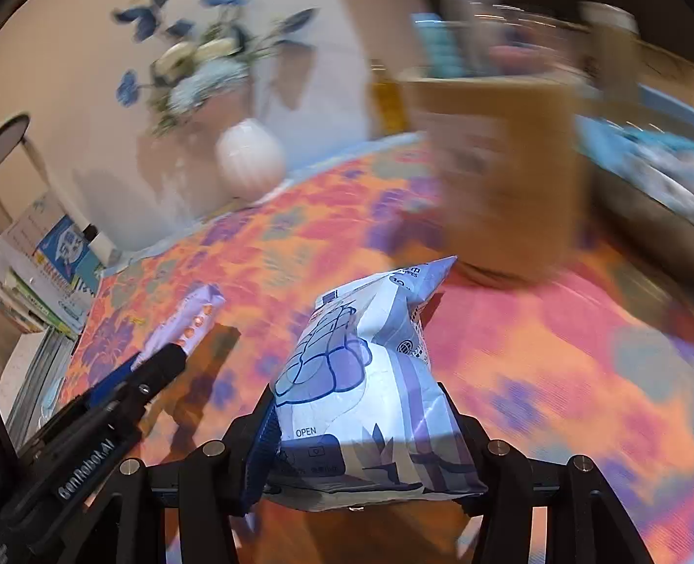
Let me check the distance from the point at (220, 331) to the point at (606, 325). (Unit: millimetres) 276
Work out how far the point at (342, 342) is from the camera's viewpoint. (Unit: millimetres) 95
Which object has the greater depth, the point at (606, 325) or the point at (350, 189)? point at (350, 189)
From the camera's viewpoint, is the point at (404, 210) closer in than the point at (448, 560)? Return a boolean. false
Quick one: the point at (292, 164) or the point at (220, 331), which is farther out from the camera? point at (292, 164)
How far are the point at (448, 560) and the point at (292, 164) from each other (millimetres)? 532
